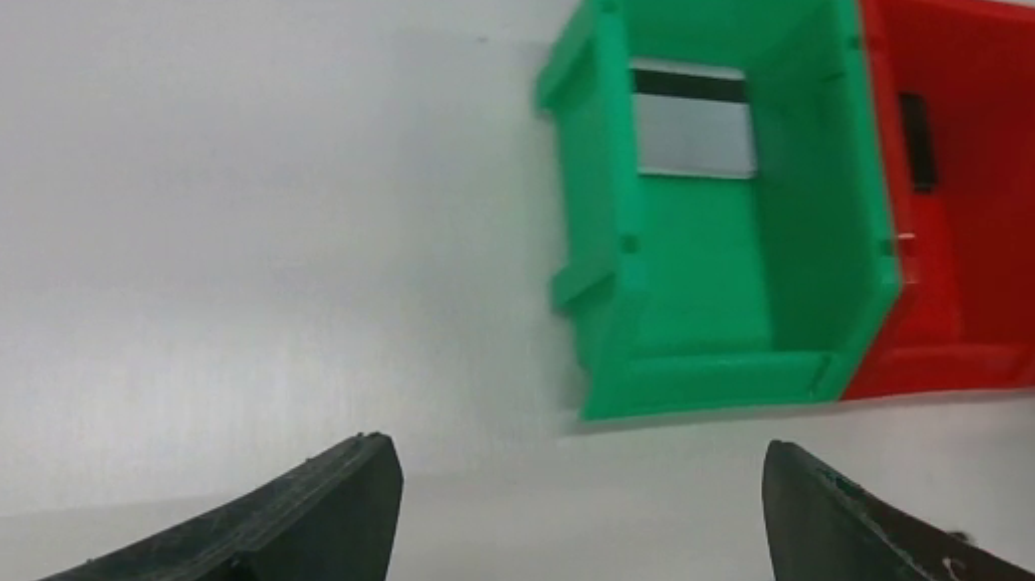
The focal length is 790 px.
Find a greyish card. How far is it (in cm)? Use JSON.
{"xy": [694, 125], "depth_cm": 36.2}
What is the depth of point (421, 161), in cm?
32.5
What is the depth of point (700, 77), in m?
0.367
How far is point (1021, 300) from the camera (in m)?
0.388
